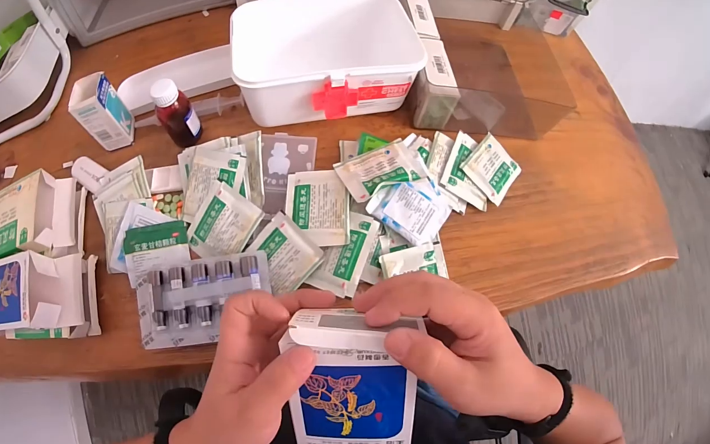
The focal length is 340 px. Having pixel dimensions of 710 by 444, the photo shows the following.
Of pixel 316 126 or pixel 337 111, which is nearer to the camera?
pixel 337 111

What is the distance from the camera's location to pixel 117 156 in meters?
0.39

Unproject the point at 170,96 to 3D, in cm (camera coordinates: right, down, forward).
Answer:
(-19.8, -13.8, 31.4)

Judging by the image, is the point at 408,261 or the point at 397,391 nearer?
the point at 397,391

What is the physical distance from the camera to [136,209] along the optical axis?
342 mm

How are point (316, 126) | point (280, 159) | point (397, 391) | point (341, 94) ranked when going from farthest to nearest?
point (316, 126) > point (280, 159) > point (341, 94) > point (397, 391)

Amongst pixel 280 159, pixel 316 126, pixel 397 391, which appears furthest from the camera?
pixel 316 126

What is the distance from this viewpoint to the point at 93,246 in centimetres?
33.9

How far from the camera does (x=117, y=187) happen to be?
346mm

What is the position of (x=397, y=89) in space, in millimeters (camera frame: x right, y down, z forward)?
(49, -153, 375)

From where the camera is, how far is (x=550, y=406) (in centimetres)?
20.1

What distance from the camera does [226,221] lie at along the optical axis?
34.7cm

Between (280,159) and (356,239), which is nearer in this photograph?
(356,239)

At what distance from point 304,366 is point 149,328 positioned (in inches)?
8.73

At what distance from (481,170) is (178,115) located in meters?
0.37

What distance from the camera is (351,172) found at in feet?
1.22

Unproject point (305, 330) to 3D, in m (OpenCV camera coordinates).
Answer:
(-0.029, 0.065, 0.197)

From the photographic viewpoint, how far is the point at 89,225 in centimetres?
34.9

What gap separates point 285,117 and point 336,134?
7.5 cm

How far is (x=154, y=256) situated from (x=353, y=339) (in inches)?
10.35

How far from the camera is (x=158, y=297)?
0.30m

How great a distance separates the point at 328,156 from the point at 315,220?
91mm

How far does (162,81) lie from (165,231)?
0.17 metres
